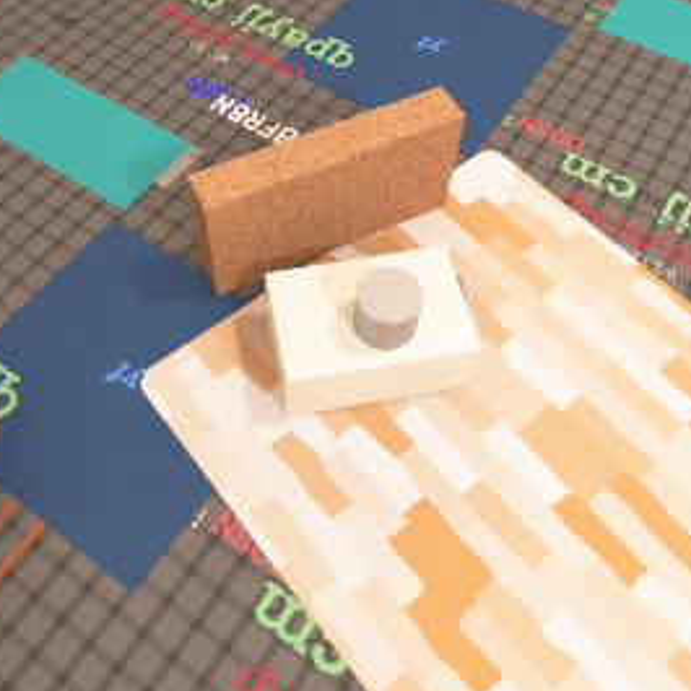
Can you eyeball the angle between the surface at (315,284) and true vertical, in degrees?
90
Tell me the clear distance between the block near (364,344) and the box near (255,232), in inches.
0.7
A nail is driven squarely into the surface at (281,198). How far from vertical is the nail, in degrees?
89
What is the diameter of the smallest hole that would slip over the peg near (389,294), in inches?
1.0
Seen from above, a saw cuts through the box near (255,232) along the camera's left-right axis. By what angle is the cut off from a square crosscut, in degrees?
58
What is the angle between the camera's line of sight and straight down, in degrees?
30
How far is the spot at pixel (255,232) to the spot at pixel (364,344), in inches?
2.7
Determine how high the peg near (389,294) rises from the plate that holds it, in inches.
0.8
